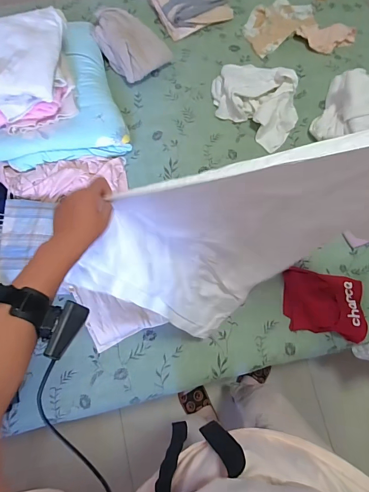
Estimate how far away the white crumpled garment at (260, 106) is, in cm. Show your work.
Endpoints: (269, 68), (269, 153)
Physical size: about 28.0 cm
Apparent size = 153 - 68 = 85 px
Focal length: about 330 px
Depth = focal length * physical size / apparent size = 330 * 28.0 / 85 = 108.7 cm
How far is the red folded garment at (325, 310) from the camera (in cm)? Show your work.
Endpoints: (282, 310), (363, 310)
Physical size: about 23.4 cm
Apparent size = 363 - 282 = 81 px
Depth = focal length * physical size / apparent size = 330 * 23.4 / 81 = 95.3 cm
